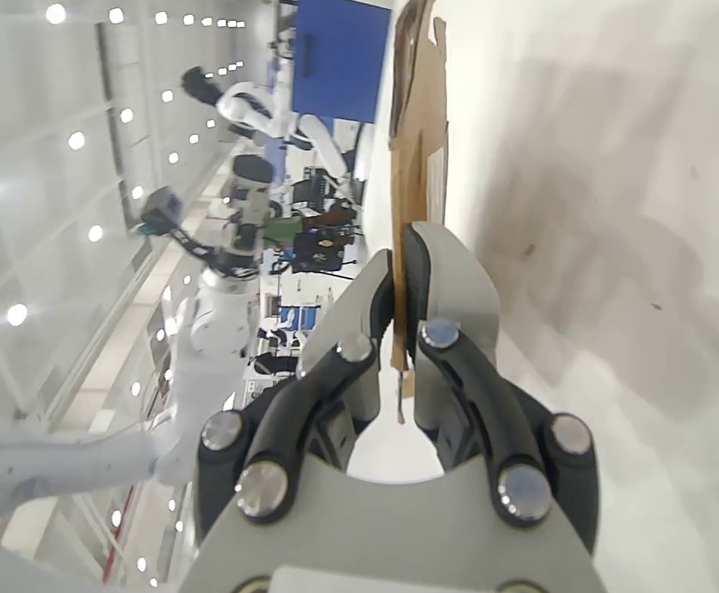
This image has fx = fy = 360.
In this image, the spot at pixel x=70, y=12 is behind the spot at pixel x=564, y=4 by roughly 149.3 inches.
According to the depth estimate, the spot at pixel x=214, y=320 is 19.9 inches from the camera.
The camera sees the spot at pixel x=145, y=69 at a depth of 211.4 inches.
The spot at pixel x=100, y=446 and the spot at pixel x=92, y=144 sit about 225.9 inches from each other.
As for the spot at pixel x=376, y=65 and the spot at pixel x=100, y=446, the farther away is the spot at pixel x=376, y=65.
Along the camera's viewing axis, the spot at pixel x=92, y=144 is 187.7 inches out.
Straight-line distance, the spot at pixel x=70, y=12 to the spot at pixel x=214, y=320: 234.0 inches.
